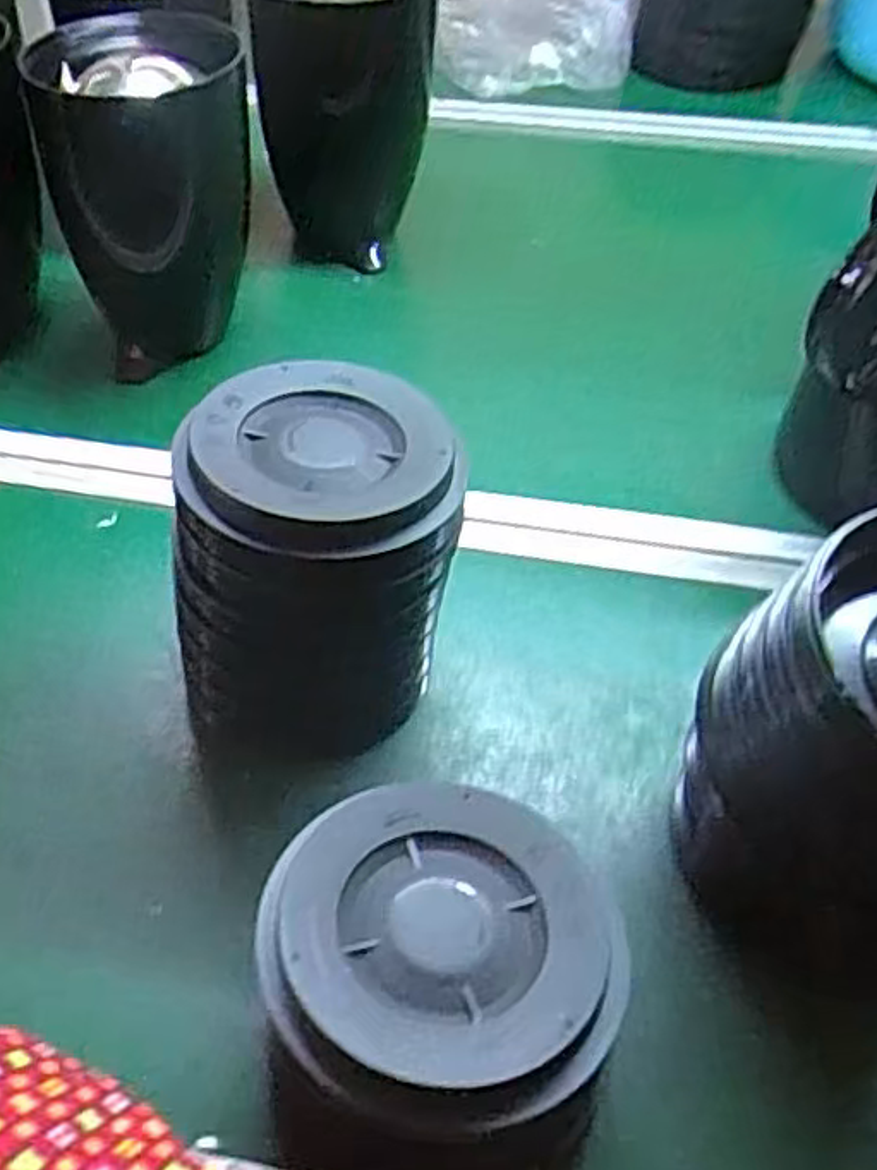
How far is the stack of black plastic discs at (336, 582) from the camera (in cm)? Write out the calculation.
Opposite edges: (319, 361), (319, 758)
Actual size ~ 18.2 cm
Size in pixels = 758 - 361 = 397 px
Focal length ~ 1010 px
Depth = focal length * actual size / size in pixels = 1010 * 18.2 / 397 = 46.3 cm
